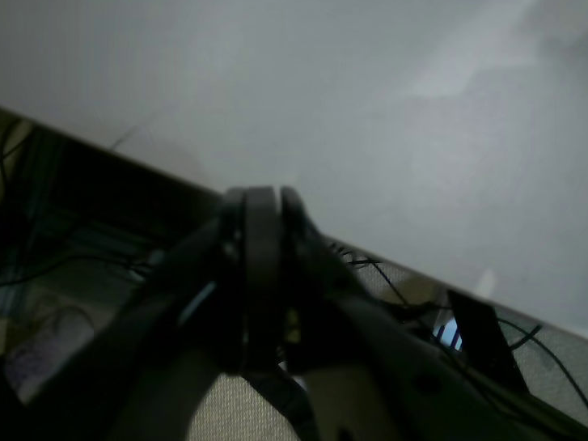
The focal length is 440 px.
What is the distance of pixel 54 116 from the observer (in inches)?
5.19

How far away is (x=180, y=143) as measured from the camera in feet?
0.440

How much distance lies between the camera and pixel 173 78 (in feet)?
0.442

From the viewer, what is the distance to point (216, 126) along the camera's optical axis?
135 mm

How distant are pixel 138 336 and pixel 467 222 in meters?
0.105

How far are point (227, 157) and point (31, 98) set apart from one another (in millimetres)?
64

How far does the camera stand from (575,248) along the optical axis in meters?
0.139

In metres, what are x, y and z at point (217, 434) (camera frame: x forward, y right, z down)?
(0.838, -0.151, 0.423)

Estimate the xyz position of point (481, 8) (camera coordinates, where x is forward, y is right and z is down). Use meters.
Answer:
(0.140, 0.056, -0.064)

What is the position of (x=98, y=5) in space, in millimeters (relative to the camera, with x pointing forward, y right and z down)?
(134, -61, -67)

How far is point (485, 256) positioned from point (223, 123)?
0.292ft

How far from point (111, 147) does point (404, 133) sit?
3.54 inches

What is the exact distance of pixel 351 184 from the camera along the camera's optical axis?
0.136m

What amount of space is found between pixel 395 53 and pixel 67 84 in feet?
0.332

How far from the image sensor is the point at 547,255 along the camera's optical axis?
0.453ft

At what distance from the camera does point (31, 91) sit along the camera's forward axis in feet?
0.432

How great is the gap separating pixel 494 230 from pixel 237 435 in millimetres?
839

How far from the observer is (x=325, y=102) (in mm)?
137
